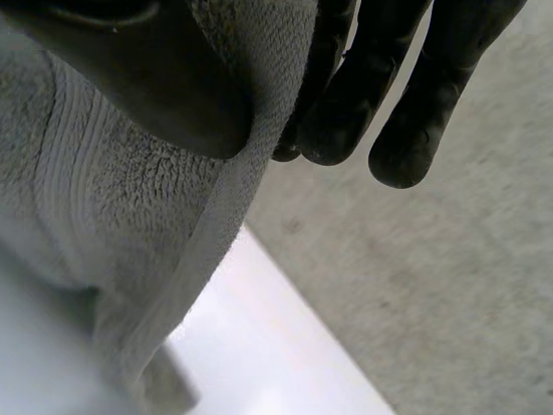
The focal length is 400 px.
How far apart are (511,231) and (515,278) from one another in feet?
0.229

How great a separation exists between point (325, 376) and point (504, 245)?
32.7 cm

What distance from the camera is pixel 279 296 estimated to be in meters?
0.658

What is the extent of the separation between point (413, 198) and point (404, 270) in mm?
118

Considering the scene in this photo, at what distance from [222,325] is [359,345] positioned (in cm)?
28.6

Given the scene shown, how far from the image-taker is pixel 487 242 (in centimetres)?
59.4

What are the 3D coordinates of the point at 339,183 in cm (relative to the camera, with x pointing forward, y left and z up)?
(68.1, -10.9, 4.2)

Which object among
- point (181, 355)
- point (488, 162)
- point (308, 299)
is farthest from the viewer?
point (308, 299)

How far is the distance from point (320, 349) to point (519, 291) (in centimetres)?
30.8

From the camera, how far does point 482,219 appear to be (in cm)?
59.6

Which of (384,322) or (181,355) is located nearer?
(181,355)

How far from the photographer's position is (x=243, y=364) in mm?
476

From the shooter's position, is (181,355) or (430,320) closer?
(181,355)

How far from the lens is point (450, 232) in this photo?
615 millimetres

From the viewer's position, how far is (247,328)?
0.537m

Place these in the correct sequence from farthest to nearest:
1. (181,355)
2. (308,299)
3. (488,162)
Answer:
(308,299), (488,162), (181,355)

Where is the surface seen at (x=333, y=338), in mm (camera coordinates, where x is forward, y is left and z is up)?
(689, -99, -224)

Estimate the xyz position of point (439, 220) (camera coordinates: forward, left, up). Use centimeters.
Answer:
(62.0, -25.5, -2.0)

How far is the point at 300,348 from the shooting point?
23.38 inches

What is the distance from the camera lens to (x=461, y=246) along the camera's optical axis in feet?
1.998

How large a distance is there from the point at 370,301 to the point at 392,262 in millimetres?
77

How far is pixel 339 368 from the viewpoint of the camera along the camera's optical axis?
24.87 inches
